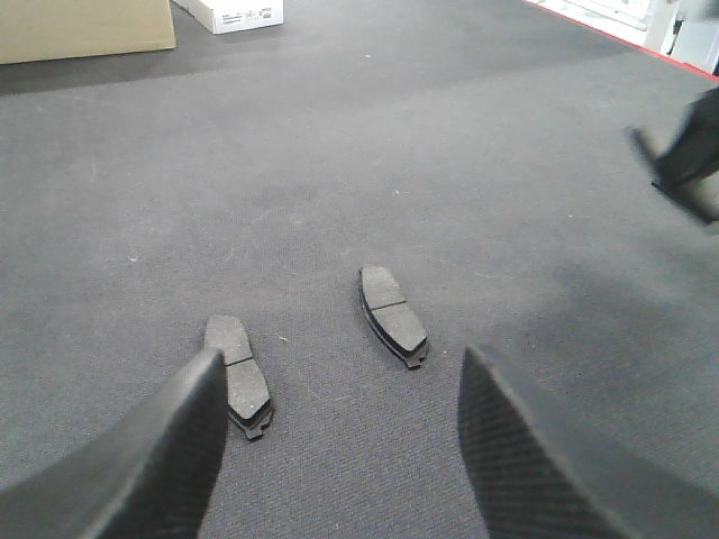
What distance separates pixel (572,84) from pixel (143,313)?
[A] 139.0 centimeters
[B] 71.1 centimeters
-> [B]
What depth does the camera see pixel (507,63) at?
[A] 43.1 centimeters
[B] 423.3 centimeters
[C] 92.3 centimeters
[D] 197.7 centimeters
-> [C]
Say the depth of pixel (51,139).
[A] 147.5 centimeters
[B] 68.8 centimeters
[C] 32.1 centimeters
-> [B]
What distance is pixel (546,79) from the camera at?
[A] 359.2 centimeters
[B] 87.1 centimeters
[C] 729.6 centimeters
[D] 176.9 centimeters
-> [B]
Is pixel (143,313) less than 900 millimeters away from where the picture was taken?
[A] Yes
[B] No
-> [A]
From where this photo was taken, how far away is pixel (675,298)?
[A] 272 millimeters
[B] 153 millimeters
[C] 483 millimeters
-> [C]
